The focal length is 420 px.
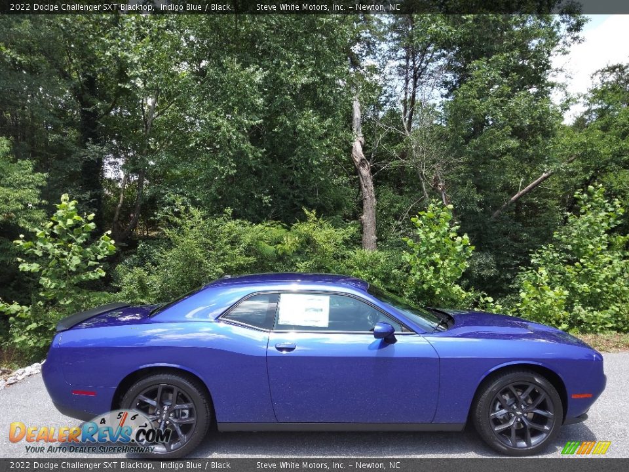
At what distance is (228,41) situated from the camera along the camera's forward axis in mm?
10531

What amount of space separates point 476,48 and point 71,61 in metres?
13.2

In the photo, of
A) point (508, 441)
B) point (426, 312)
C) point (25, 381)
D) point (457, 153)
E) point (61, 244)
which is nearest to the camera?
point (508, 441)

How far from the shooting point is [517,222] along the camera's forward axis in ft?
51.2

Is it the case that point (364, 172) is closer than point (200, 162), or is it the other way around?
point (200, 162)

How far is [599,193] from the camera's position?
796cm

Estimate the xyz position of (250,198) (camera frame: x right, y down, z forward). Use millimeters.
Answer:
(-1624, -941, 10719)

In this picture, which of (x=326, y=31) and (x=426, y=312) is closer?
(x=426, y=312)

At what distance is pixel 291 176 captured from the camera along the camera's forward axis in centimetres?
1143

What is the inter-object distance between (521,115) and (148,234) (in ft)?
42.8

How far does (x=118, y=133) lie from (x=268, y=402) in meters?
13.9

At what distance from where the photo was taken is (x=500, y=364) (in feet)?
10.7

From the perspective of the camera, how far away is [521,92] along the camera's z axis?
1278cm

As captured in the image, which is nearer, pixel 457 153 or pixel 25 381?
pixel 25 381

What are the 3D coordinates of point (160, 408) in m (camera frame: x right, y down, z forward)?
(-1.19, 1.33, 3.26)

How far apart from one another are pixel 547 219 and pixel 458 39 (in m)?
7.48

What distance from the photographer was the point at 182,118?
13.7 metres

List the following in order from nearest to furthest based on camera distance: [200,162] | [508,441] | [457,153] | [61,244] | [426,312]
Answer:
[508,441], [426,312], [61,244], [200,162], [457,153]

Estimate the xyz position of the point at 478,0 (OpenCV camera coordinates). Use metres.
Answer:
(5.62, -8.05, 14.45)

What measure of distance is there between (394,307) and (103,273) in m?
4.47

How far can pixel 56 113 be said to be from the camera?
13.0 meters

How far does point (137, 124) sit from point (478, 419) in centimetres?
1475

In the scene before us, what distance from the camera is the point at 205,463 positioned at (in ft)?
10.4
